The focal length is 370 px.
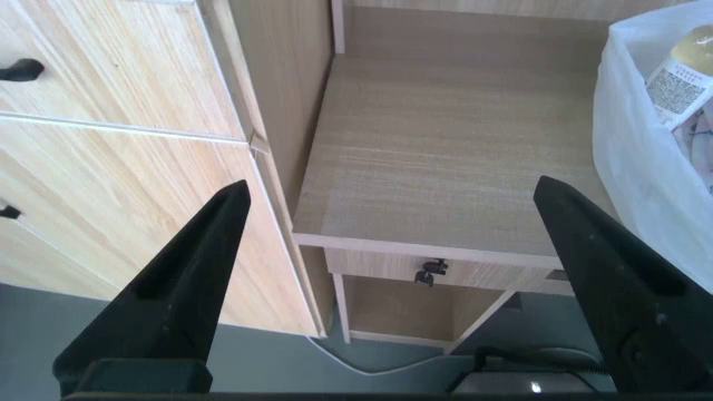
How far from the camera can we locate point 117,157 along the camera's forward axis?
0.376 metres

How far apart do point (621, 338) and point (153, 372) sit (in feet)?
0.338

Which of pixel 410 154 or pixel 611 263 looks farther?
pixel 410 154

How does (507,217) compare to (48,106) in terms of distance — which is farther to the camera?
(507,217)

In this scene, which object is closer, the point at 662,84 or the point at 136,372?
the point at 136,372

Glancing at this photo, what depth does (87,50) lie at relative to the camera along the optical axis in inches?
10.48

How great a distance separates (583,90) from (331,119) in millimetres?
369

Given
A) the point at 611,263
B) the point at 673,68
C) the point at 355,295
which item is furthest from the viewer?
the point at 355,295

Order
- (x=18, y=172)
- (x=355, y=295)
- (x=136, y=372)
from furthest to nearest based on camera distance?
1. (x=355, y=295)
2. (x=18, y=172)
3. (x=136, y=372)

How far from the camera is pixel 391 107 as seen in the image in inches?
19.86

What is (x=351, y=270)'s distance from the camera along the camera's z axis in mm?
511

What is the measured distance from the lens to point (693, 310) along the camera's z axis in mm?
77

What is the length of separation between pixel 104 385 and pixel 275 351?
1.009 meters

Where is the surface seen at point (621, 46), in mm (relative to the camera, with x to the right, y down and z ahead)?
(298, -184, 412)

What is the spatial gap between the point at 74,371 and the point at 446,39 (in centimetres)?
63.5

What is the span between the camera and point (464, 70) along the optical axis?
55.0cm

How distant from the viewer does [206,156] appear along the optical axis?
0.352 meters

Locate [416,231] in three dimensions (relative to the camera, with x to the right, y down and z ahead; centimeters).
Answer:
(6.5, 2.5, 40.2)

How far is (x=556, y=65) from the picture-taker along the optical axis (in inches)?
22.10

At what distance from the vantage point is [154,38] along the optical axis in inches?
9.79

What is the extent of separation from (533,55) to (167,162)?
1.792 ft

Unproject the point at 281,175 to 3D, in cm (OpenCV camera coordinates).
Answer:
(-8.4, -3.7, 40.9)

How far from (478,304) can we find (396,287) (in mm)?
288
